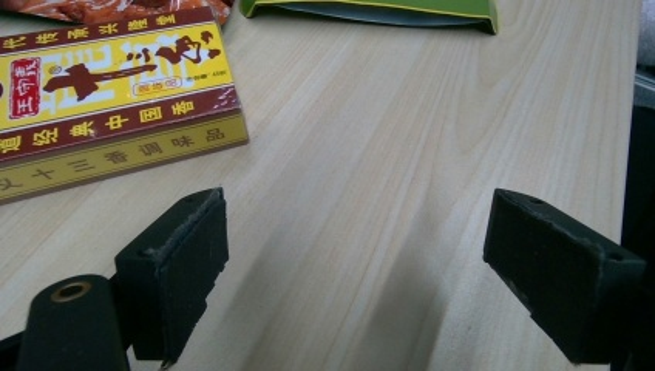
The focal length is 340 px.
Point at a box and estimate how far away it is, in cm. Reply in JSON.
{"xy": [119, 98], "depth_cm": 11.8}
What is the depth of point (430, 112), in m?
0.155
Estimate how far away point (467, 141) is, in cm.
14.9
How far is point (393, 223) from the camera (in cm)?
13.0
